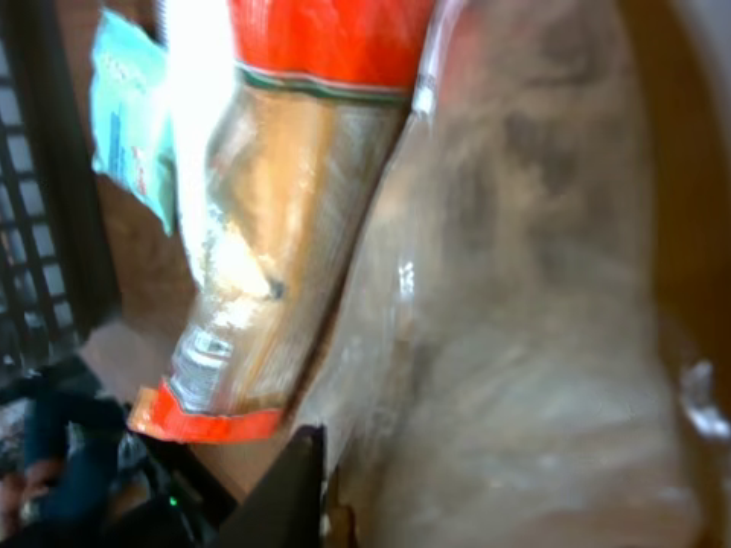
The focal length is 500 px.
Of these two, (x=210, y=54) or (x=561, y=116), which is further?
(x=210, y=54)

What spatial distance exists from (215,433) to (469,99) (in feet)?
0.685

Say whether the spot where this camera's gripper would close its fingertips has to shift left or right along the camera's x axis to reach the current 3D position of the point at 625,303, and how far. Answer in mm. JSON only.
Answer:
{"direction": "right", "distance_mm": 77}

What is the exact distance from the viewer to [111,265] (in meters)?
0.468

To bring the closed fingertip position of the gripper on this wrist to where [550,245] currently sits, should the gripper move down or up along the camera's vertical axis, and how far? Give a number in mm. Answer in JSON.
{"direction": "up", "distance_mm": 43}

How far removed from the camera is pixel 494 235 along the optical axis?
0.160 m

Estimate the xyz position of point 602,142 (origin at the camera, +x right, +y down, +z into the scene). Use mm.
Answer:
(65, -36, 136)

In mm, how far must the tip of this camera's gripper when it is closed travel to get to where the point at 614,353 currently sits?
94

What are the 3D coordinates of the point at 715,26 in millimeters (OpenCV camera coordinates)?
(80, -57, 113)

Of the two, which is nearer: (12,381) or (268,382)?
(268,382)

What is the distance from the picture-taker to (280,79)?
14.4cm

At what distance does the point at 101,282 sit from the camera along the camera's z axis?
0.473 meters

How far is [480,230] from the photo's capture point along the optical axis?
16.2 centimetres

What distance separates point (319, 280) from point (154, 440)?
34.3 centimetres

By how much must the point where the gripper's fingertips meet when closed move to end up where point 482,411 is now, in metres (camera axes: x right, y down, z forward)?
(0.042, 0.014, 0.080)

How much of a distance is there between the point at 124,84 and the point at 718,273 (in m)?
0.295

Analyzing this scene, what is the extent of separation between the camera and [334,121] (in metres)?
0.156

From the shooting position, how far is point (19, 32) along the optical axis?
0.386 meters

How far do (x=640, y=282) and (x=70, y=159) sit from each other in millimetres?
459

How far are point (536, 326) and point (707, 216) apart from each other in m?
0.057

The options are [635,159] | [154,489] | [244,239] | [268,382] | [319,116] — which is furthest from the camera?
[154,489]

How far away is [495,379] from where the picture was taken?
0.171m

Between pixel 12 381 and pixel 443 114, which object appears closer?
pixel 443 114

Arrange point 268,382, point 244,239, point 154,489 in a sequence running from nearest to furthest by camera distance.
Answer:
point 244,239 → point 268,382 → point 154,489

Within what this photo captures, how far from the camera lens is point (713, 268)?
12.7cm

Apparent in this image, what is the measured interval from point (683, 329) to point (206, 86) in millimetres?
184

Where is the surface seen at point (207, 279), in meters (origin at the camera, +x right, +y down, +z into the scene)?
(-0.067, 0.002, 0.210)
